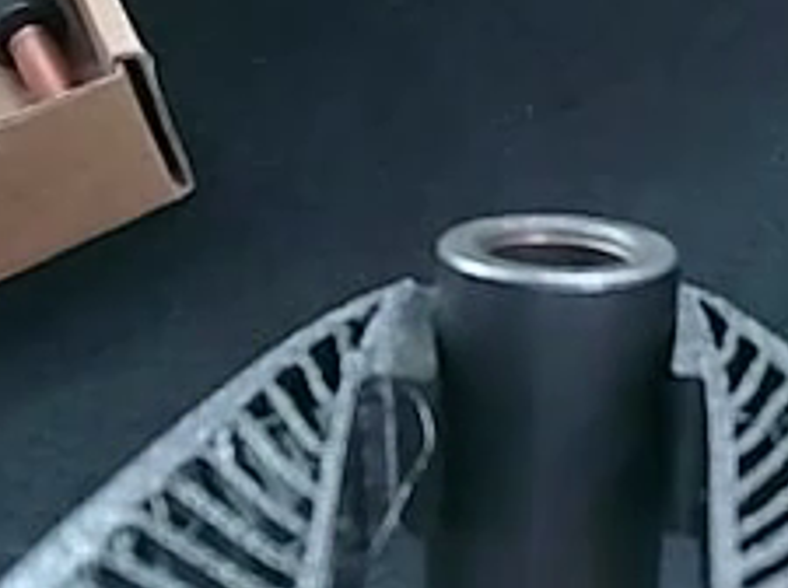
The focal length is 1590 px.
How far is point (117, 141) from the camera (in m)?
0.317
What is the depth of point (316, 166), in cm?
34.6
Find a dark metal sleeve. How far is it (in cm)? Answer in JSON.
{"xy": [555, 306], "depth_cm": 12.1}
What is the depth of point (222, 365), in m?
0.310
